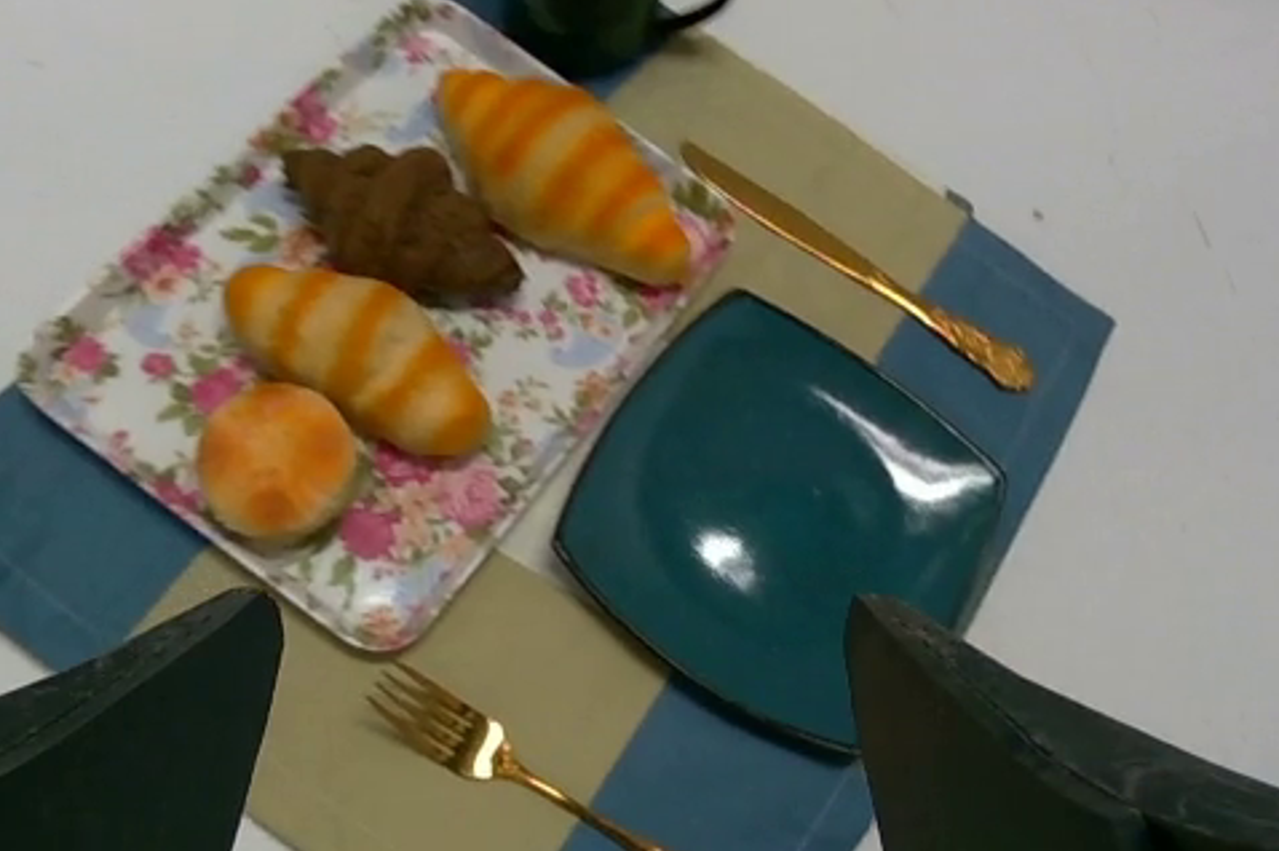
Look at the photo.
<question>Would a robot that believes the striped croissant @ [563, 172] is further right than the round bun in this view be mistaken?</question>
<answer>No</answer>
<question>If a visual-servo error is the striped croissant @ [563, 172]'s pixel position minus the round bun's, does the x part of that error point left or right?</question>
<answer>Right</answer>
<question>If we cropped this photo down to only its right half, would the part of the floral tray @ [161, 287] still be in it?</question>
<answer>No</answer>
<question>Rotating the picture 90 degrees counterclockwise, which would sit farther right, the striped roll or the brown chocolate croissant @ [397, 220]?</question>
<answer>The striped roll</answer>
